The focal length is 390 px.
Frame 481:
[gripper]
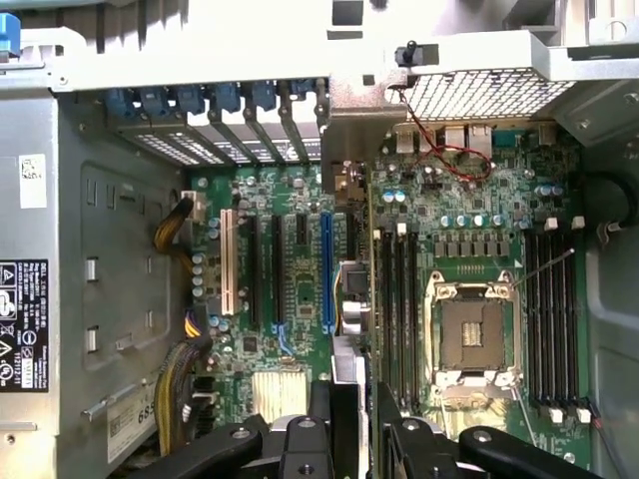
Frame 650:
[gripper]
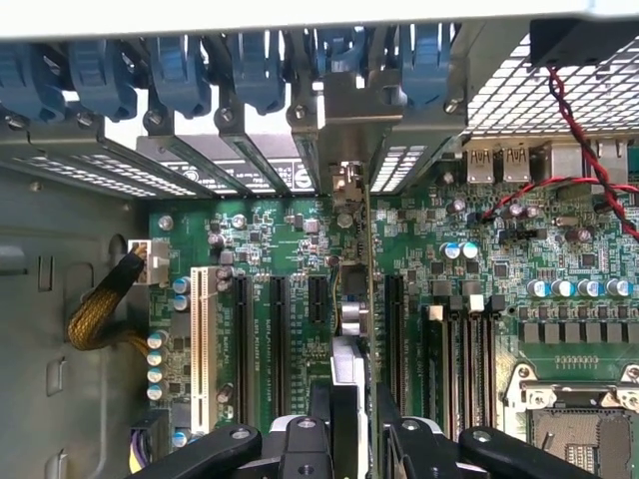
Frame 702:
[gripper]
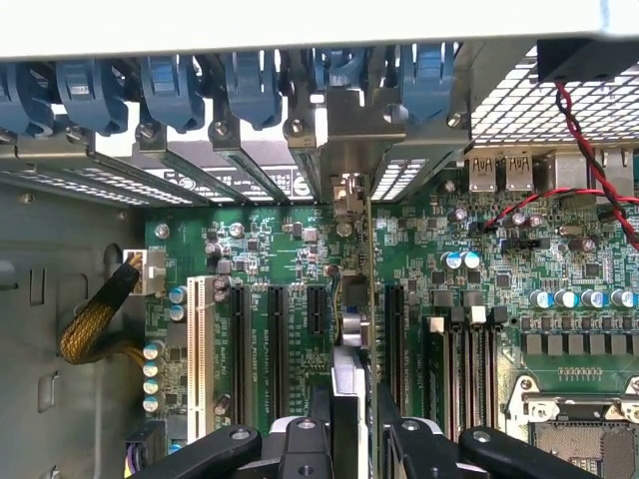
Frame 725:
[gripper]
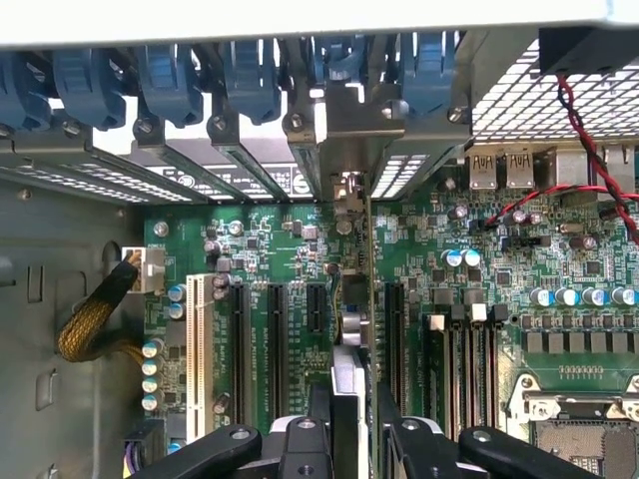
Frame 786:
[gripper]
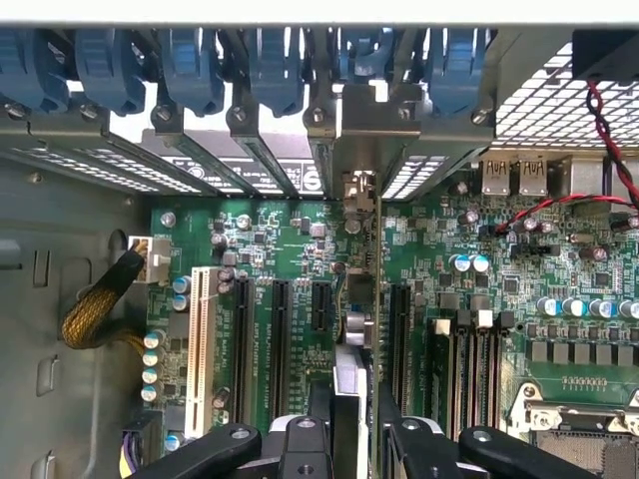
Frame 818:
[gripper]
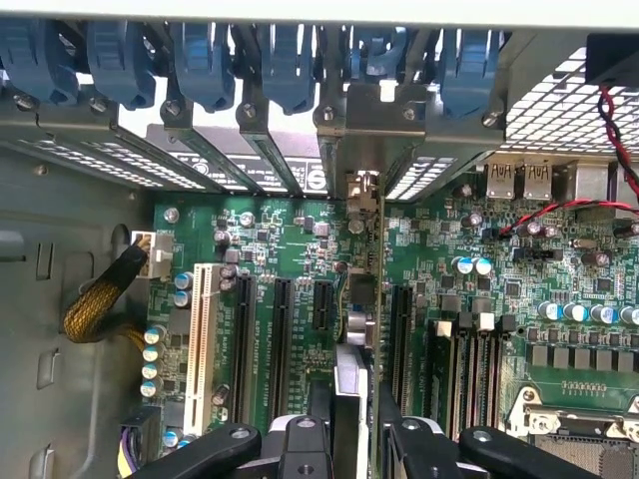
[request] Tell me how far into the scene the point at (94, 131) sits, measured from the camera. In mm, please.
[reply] 107 millimeters
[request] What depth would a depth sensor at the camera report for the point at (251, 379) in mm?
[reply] 209 millimeters
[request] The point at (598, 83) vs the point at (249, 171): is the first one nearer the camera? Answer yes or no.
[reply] yes
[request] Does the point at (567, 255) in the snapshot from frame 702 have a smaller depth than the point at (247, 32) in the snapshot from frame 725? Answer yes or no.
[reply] no
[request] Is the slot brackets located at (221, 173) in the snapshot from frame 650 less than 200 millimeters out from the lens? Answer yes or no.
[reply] yes
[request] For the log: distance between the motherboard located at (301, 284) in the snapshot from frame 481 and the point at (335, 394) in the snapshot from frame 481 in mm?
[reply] 204 millimeters
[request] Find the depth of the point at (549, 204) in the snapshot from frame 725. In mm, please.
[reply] 205 millimeters
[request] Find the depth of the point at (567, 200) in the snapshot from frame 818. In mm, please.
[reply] 183 millimeters
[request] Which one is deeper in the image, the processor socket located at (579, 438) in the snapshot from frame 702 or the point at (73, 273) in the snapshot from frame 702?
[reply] the processor socket located at (579, 438) in the snapshot from frame 702
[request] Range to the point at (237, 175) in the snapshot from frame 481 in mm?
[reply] 336 millimeters
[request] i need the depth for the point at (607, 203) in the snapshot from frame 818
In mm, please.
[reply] 151 millimeters
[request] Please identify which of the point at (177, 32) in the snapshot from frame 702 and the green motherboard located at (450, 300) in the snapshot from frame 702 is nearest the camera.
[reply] the point at (177, 32) in the snapshot from frame 702
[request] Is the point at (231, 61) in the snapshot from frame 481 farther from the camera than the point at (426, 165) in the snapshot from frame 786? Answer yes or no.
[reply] yes
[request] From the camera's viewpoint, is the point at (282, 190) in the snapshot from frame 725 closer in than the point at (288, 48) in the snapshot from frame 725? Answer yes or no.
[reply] no
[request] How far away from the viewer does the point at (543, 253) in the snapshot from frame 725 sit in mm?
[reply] 205 millimeters
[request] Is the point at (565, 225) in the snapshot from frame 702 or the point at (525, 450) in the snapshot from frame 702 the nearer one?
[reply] the point at (525, 450) in the snapshot from frame 702
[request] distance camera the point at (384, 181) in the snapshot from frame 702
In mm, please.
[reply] 148 millimeters
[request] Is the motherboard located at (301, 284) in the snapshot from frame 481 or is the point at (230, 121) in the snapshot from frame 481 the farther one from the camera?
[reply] the motherboard located at (301, 284) in the snapshot from frame 481
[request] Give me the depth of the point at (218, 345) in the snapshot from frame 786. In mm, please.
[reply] 211 millimeters
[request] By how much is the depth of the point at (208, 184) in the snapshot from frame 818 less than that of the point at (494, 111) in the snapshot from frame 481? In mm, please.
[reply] 80 millimeters
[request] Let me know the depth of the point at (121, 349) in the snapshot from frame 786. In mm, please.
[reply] 203 millimeters
